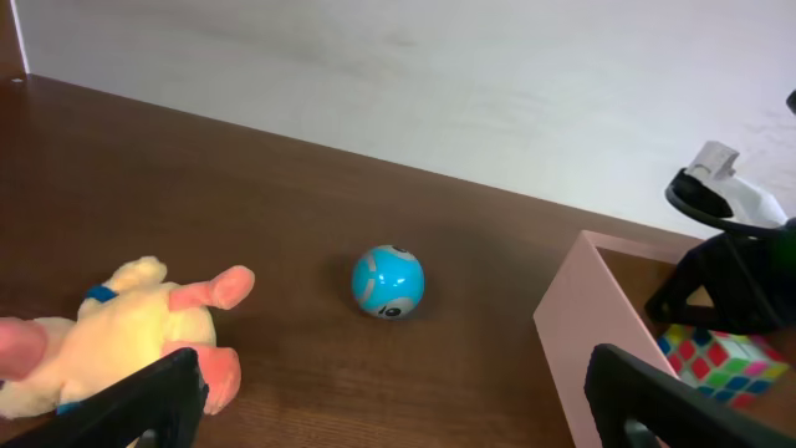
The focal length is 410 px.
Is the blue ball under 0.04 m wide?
no
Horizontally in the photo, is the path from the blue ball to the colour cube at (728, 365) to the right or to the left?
right
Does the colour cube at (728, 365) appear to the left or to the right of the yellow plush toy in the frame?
right
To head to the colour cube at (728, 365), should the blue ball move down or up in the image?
down
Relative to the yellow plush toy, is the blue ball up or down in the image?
up
